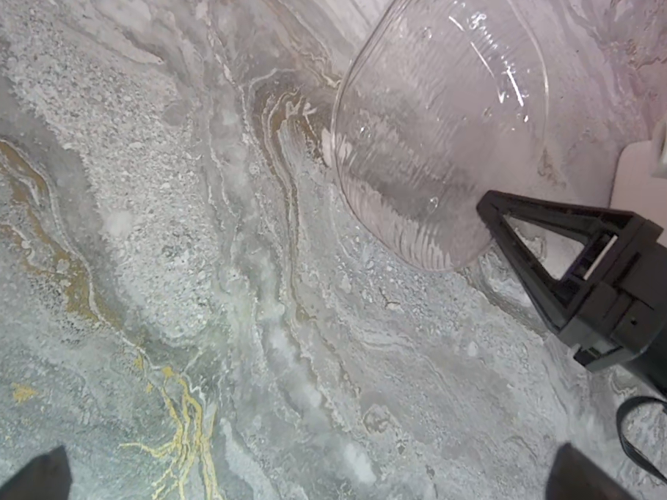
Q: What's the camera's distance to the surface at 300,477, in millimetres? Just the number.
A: 291
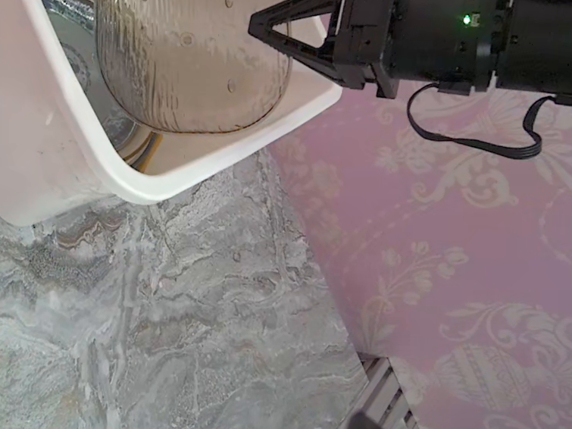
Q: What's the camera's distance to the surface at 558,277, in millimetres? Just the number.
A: 696
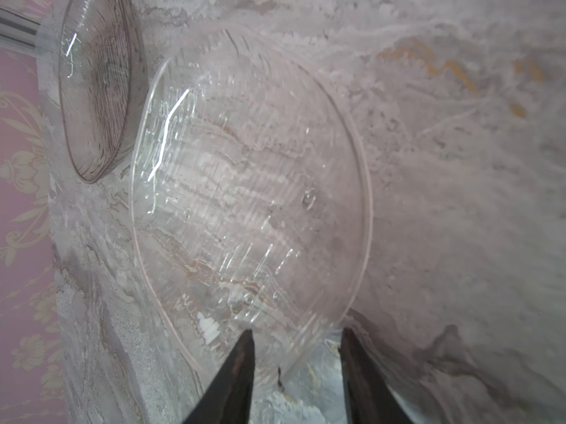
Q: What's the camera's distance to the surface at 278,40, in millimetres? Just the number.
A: 107
